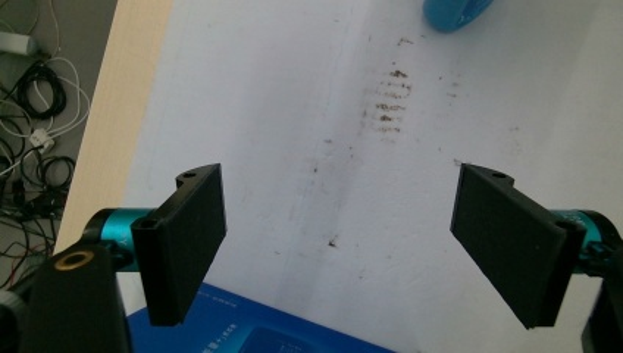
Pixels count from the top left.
Q: Looking at this photo, what's the depth of the blue box located at <243, 339>?
A: 25.9 cm.
Q: Measure the straight-line distance from pixel <184, 266> to the blue box located at <243, 339>.
A: 21.3 cm.
Q: Between pixel <341, 186> and pixel <400, 38>, how far is it?
A: 15.7 cm.
Q: Check the photo: how much farther is pixel <341, 186> than pixel <184, 266>?
A: 24.3 cm.
Q: Is pixel <257, 78> out past 70 cm from the camera? True or false?
A: False.
Q: Check which of pixel <469, 103> and pixel <155, 122> is farther from the camera.
A: Pixel <155, 122>.
Q: How far away does pixel <400, 38> sit from the point where this was shot?
A: 31.5 cm.
